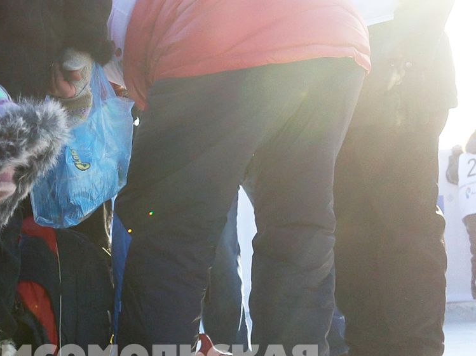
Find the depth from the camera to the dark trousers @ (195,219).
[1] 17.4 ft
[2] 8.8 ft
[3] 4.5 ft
[2]
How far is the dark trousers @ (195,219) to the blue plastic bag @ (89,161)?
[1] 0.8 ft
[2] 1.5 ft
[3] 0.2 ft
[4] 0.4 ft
[1]
